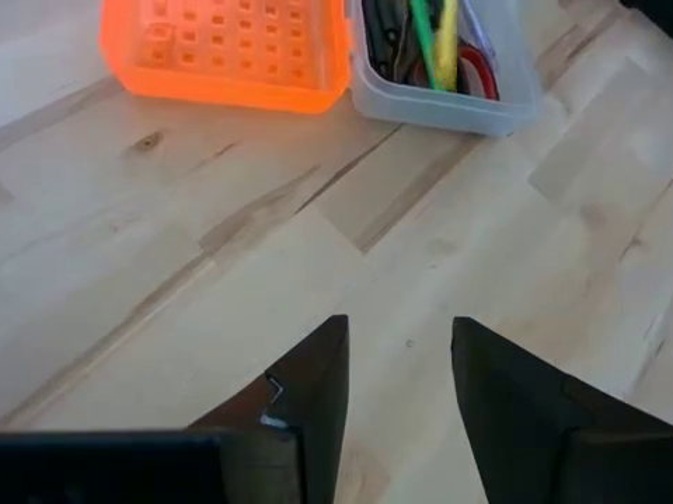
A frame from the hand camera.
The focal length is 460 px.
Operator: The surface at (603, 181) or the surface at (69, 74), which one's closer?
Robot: The surface at (69, 74)
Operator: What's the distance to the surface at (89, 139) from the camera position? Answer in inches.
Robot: 10 in
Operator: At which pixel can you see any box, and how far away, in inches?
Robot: (429, 107), 11 in
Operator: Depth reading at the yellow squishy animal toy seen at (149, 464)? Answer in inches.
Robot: I don't see any yellow squishy animal toy in this image.
